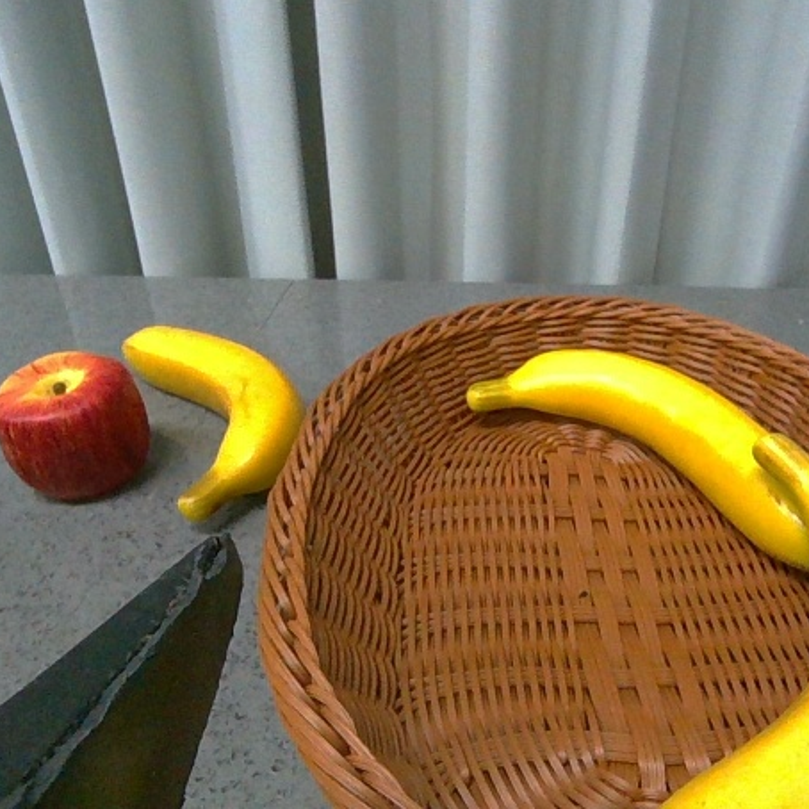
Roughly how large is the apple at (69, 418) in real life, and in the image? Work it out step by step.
Physical size ≈ 7.7 cm
Endpoints: (43, 356), (101, 494)
Apparent size = √((101 - 43)² + (494 - 356)²) = 150 px
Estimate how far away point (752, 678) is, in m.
0.256
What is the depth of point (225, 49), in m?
0.565
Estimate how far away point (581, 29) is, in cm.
55.1
